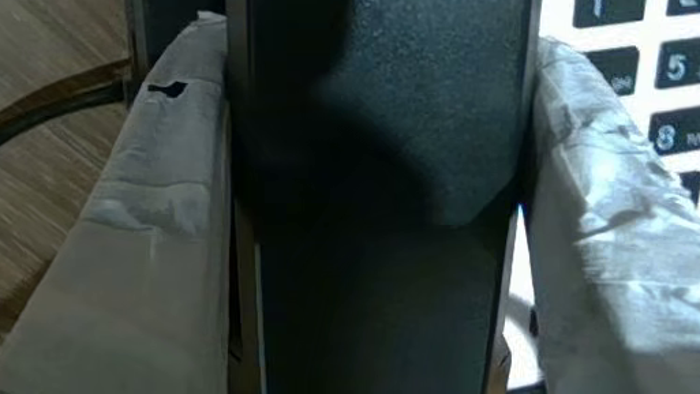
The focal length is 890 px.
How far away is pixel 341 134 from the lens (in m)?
0.122

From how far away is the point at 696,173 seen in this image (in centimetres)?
20.7

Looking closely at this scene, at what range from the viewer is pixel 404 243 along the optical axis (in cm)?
13.3

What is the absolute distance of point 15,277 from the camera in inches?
7.69

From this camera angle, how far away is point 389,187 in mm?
127

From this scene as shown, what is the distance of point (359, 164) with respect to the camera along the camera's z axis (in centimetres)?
12.5

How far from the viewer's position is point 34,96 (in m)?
0.179

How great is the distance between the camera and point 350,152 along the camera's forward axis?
0.124 meters
